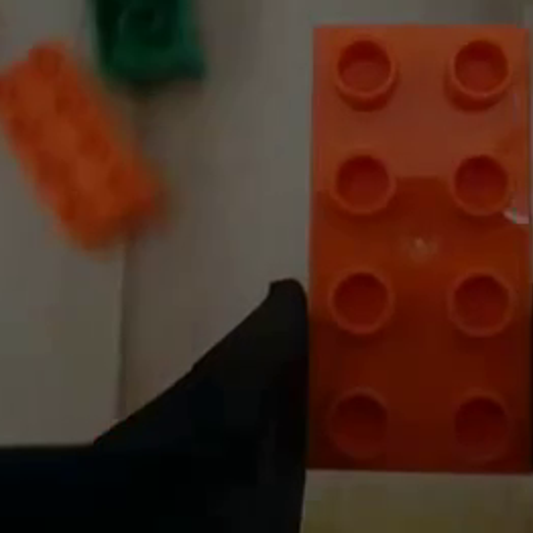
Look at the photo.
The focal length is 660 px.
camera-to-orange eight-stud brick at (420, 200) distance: 4 inches.
